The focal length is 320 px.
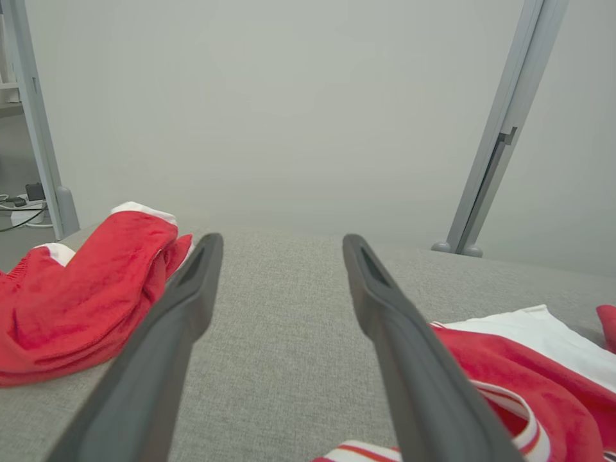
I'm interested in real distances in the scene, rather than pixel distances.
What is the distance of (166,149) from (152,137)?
0.039m

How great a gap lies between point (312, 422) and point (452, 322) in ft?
0.535

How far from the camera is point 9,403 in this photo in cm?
18.7

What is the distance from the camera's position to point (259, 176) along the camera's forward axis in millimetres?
697

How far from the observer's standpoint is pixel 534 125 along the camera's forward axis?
0.591 m

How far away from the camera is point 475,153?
2.048ft

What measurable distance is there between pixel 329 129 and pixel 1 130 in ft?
8.177

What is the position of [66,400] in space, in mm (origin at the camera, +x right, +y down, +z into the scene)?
(-157, 111, 194)

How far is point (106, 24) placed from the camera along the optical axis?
582 mm

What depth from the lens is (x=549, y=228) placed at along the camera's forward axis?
0.679 m

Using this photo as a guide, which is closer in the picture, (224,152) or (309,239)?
(309,239)

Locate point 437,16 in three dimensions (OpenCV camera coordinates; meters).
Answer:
(0.223, -0.369, 0.528)

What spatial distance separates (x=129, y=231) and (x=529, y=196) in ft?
2.375

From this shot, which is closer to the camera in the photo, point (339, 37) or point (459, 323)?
point (459, 323)

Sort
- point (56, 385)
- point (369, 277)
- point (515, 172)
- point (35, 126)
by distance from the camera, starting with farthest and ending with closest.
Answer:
point (35, 126) → point (515, 172) → point (56, 385) → point (369, 277)

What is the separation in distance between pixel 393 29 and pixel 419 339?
621 mm

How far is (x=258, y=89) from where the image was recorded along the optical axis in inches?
24.13

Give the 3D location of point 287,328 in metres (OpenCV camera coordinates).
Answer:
(-0.017, 0.083, 0.267)

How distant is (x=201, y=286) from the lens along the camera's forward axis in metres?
0.081

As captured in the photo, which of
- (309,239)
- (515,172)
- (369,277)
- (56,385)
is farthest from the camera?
(515,172)

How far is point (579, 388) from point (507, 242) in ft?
1.849

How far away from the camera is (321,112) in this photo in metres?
0.620
